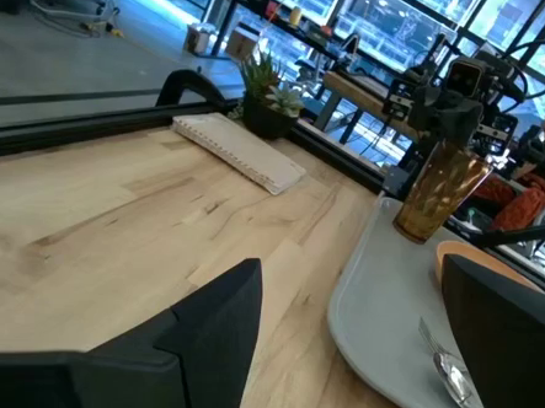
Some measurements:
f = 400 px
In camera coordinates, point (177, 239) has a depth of 37.4cm.
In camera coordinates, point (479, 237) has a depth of 70.6cm.
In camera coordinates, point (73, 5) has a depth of 398.4cm.
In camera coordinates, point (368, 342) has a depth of 36.4cm.
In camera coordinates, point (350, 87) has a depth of 204.8cm.
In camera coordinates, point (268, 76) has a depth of 68.1cm.
